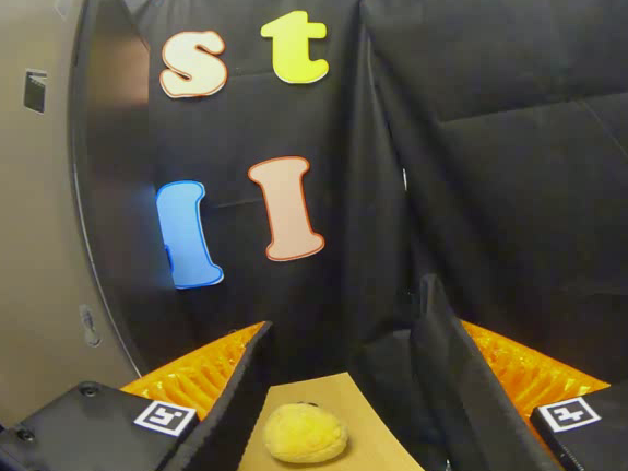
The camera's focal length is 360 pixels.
viewer distance to pixel 169,27 (millimetres):
776
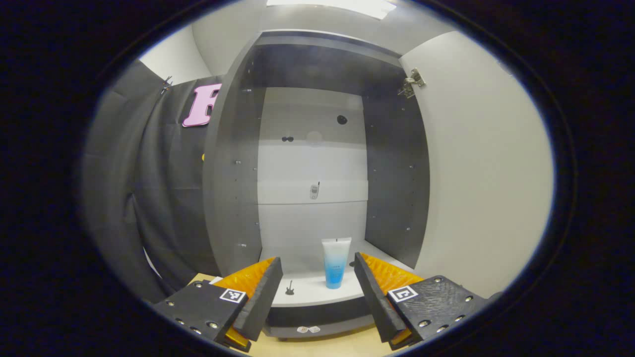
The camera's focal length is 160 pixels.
viewer distance to the tube seen at 336,262 (millimetres):
249
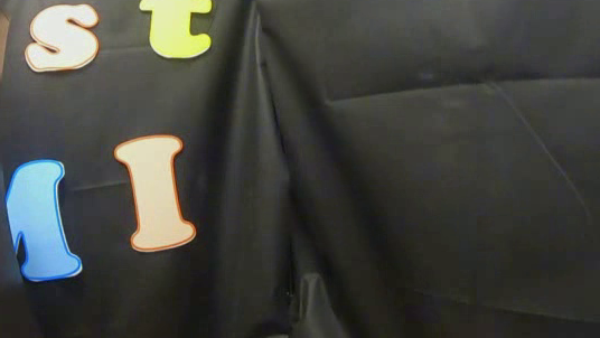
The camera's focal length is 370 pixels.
viewer distance to pixel 363,114 (millimetres):
684
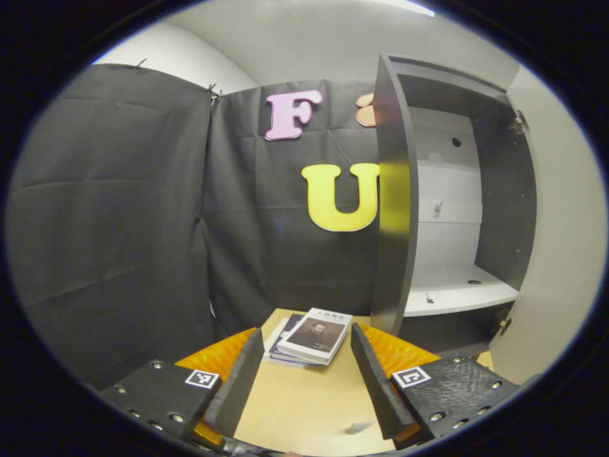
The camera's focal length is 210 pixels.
viewer distance to pixel 187,321 (millimetres):
751
